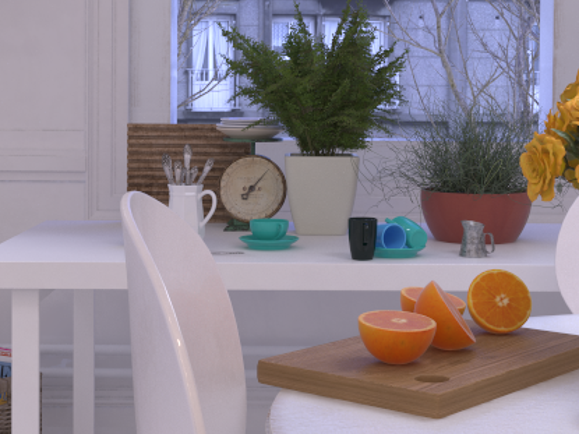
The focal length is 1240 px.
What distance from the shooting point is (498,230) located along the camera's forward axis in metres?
2.56

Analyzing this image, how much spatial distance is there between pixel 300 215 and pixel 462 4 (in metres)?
4.09

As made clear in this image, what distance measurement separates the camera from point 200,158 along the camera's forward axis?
2952 millimetres

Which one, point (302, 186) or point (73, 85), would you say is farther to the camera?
point (73, 85)

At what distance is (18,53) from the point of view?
3.24 meters

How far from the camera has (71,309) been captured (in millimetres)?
3309

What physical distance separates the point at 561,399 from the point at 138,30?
225cm

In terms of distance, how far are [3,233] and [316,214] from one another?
3.29ft

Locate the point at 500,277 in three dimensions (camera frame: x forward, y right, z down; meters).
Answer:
(1.44, 0.25, 0.07)

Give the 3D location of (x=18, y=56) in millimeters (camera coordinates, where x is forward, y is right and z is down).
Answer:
(3242, -711, -422)

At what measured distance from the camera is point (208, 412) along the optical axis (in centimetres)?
121

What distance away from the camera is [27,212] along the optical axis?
3.28 metres

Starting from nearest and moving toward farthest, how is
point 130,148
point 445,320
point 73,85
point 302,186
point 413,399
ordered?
point 413,399
point 445,320
point 302,186
point 130,148
point 73,85

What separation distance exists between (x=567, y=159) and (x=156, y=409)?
0.64 meters

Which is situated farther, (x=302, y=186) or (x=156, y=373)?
(x=302, y=186)

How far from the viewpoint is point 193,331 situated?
119 cm

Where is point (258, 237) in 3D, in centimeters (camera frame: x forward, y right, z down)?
(247, -6, 4)

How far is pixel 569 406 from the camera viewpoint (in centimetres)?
120

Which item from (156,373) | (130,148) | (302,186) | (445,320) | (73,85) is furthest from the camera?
(73,85)

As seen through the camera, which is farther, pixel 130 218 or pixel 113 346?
pixel 113 346

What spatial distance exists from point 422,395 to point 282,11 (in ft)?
18.1

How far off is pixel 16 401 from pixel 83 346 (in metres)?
0.65

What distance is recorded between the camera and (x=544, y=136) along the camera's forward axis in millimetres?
1364
